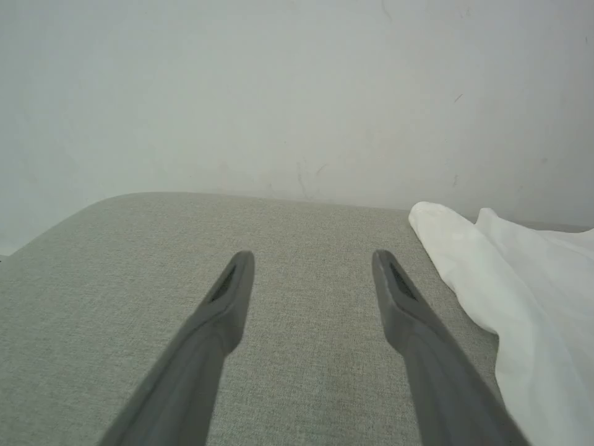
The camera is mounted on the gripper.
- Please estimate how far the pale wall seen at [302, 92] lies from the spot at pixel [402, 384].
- I'd say 40.7 centimeters.
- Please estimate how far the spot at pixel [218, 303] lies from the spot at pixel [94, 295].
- I'd say 23.2 centimeters.
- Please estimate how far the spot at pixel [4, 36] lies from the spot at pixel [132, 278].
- I'd say 54.0 centimeters.
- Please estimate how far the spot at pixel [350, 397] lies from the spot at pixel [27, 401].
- I'd say 19.2 centimeters.
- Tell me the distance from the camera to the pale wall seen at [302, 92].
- The camera is 45.3 centimeters from the pale wall seen at [302, 92].
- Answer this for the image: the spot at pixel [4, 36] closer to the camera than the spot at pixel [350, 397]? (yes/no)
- no
